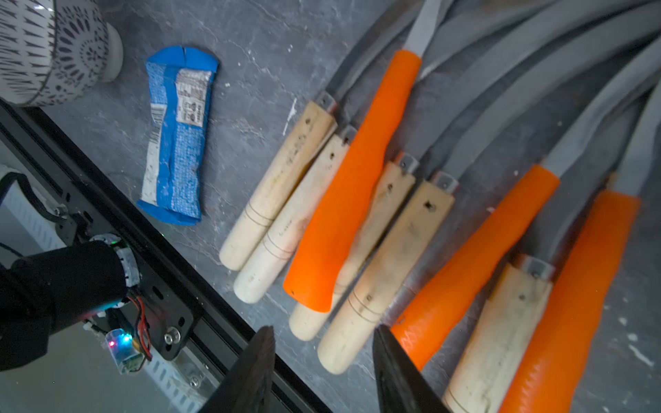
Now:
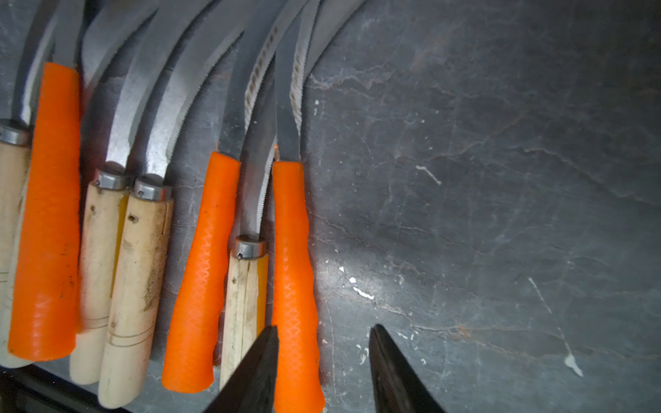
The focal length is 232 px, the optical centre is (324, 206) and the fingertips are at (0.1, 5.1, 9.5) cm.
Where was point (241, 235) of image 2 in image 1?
[527, 251]
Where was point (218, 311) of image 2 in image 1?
[463, 311]
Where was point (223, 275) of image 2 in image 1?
[484, 281]
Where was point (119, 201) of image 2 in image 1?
[410, 186]
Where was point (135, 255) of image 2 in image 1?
[418, 241]
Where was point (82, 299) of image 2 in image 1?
[343, 265]
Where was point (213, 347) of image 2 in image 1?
[441, 342]
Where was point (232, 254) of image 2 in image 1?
[517, 267]
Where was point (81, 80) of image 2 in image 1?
[417, 70]
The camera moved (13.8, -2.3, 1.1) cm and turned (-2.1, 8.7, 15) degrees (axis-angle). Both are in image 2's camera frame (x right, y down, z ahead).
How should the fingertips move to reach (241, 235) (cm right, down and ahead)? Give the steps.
In image 1: (527, 251)
Lens distortion: small
Corrected for the turn = (527, 251) rotated by (2.1, -8.7, -15) degrees = (475, 194)
Parallax in x = 475 - 241 = 234 px
Pixels from centre = 475 - 324 = 151 px
Depth = (focal length × move right - pixels from centre × move ahead) / parallax = (232 × 13.8 - 151 × 1.1) / 234 = (3201.6 - 166.1) / 234 = 3035.5 / 234 = 13.0 cm
Right of the camera = (x - centre x) × depth / focal length = (241 - 324) × 13.0 / 232 = -4.7 cm
Down from the camera = (y - centre y) × depth / focal length = (235 - 206) × 13.0 / 232 = 1.6 cm
Offset = (right, down, depth) - fingertips = (-4.7, 1.6, 13.0) - (0.1, 5.1, 9.5) = (-4.8, -3.5, 3.5) cm
Is that point where the fingertips would close? no
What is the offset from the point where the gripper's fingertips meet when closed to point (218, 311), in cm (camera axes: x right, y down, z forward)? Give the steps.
In image 1: (463, 311)
Lens distortion: small
Corrected for the turn = (463, 311) rotated by (2.1, -8.7, -15) degrees = (436, 262)
Parallax in x = 436 - 218 = 218 px
Pixels from centre = 436 - 324 = 112 px
Depth = (focal length × move right - pixels from centre × move ahead) / parallax = (232 × 13.8 - 112 × 1.1) / 218 = (3201.6 - 123.2) / 218 = 3078.4 / 218 = 14.1 cm
Right of the camera ≈ -6.4 cm
Down from the camera ≈ 6.0 cm
Offset = (right, down, depth) - fingertips = (-6.4, 6.0, 14.1) - (0.1, 5.1, 9.5) = (-6.5, 0.9, 4.6) cm
Is that point where the fingertips would close? no
